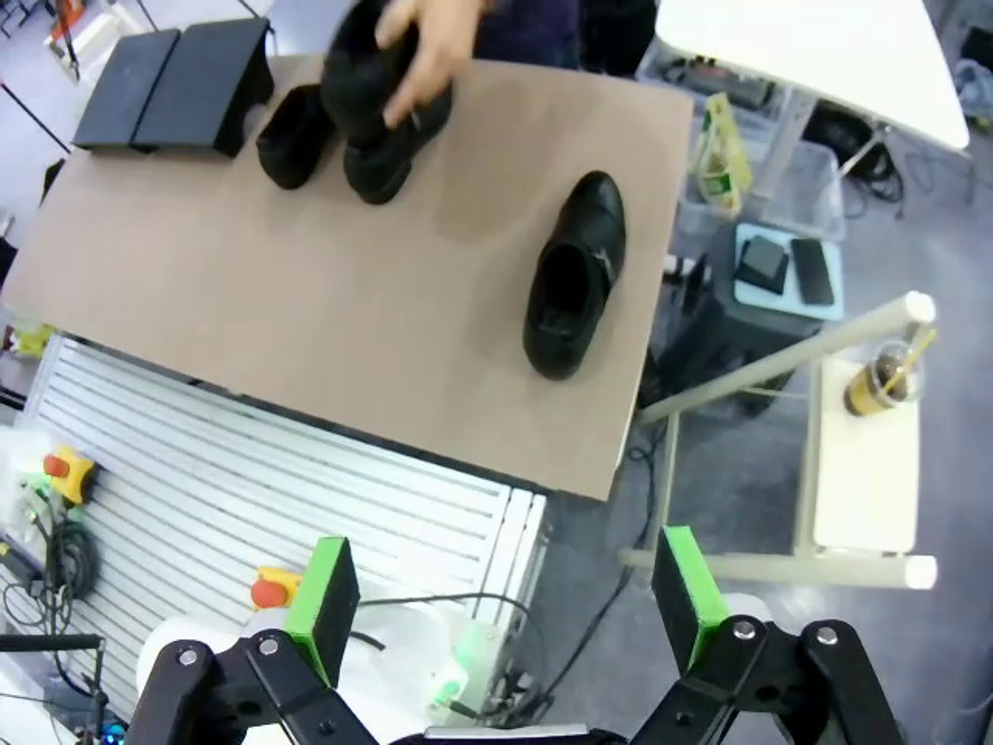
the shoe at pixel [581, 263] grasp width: 8.4 cm
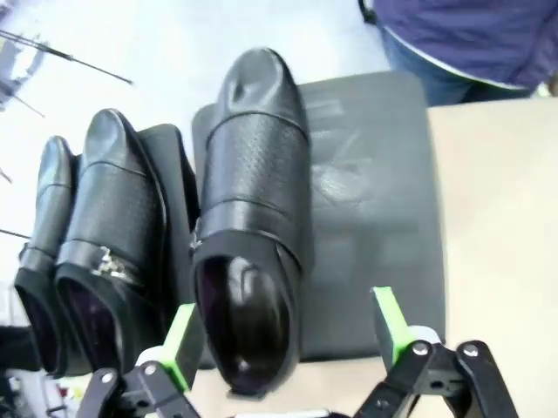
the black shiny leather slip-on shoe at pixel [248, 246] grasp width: 7.0 cm
